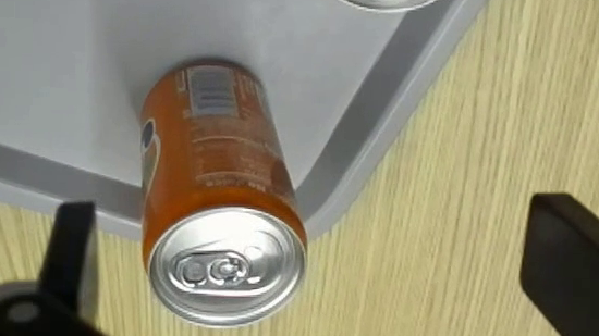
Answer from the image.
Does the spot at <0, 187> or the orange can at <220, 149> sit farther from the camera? the spot at <0, 187>
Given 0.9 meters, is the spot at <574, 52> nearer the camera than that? yep
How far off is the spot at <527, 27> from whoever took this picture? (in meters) about 0.361 meters
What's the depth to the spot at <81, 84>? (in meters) about 0.335 meters
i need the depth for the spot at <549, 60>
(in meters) about 0.372 meters
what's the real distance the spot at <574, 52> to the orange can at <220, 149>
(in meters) about 0.177 meters
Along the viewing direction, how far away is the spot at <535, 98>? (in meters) about 0.383 meters
